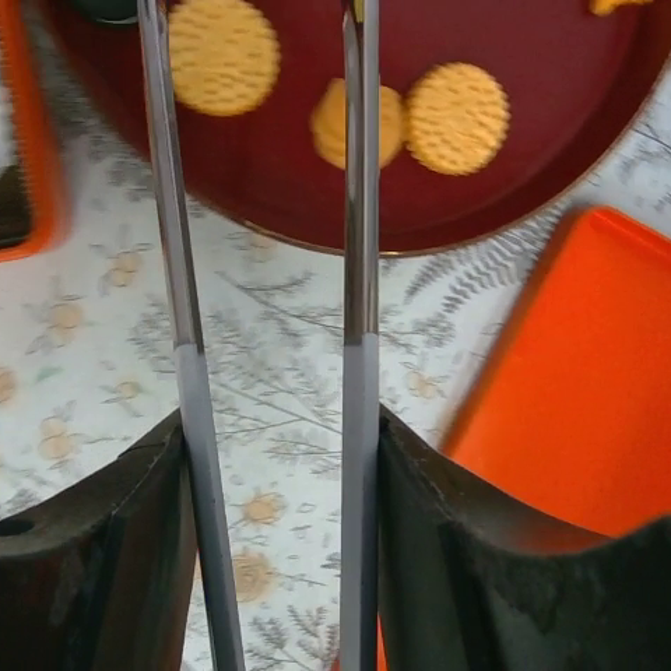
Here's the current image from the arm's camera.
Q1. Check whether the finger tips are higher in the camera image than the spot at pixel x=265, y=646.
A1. Yes.

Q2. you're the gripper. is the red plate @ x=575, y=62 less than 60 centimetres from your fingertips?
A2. yes

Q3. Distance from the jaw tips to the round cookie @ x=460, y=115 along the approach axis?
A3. It's 17.1 centimetres.

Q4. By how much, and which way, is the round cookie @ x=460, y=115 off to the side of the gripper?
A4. Best guess: 7.9 centimetres right.

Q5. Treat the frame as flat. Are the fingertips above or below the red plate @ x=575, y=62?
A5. In the frame, the fingertips are below the red plate @ x=575, y=62.

